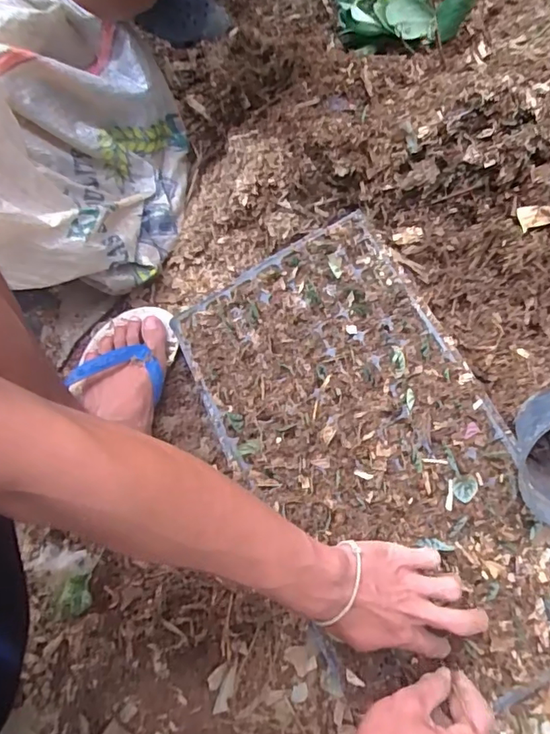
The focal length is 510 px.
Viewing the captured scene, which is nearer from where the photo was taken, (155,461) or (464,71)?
(155,461)

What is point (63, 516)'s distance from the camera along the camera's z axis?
31.3 cm

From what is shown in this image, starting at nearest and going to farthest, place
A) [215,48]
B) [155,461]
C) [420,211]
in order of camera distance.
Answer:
1. [155,461]
2. [420,211]
3. [215,48]

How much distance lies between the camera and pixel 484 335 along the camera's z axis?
1.896 ft

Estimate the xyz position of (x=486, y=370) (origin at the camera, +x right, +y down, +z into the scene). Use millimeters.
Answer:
(243, 3, 560)

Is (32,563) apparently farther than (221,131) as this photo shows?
No

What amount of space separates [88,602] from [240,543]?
34.4cm

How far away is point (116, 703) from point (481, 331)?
0.586 metres

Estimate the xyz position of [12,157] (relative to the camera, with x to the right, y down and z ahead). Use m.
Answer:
(-0.290, -0.236, 0.587)

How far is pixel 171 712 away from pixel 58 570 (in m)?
0.200

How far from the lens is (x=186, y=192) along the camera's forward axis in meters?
0.752

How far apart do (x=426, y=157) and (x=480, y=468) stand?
1.152ft

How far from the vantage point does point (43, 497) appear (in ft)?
0.976

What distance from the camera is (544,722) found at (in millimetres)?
505

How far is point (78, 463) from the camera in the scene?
11.87 inches

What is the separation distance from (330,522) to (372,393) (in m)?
0.145

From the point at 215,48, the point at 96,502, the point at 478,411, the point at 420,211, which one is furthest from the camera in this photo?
the point at 215,48

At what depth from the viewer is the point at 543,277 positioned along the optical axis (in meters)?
0.540

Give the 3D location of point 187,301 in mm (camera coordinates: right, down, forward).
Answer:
(-116, -91, 702)

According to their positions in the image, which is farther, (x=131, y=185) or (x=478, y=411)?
(x=131, y=185)

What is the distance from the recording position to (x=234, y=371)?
608 millimetres

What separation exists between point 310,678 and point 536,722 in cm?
23.1

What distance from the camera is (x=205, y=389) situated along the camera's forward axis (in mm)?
614
